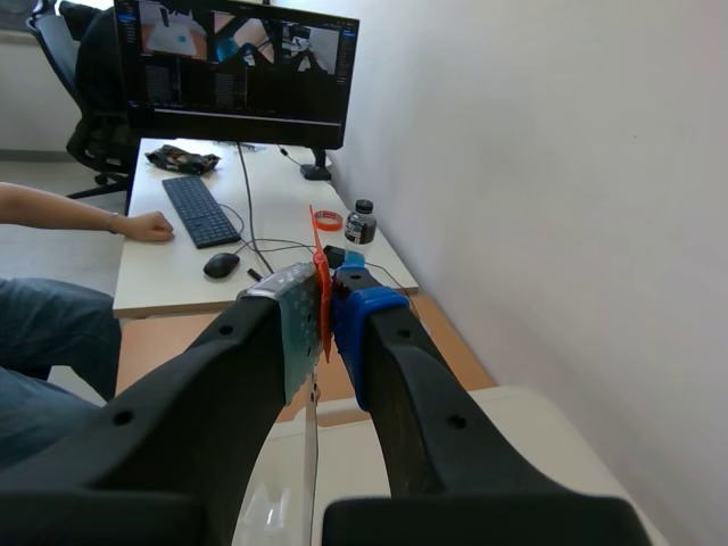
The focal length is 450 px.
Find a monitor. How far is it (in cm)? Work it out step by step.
Pixel: (233, 68)
Edge pixels: (120, 54), (349, 93)
Size in pixels = √((349 − 120)² + (93 − 54)²) = 232 px
Real size ≈ 59.7 cm
Distance from the camera = focal length × real size / size in pixels = 450 × 59.7 / 232 = 115.8 cm
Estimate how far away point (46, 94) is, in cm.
254.4
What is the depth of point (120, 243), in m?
2.215
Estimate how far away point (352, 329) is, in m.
0.107
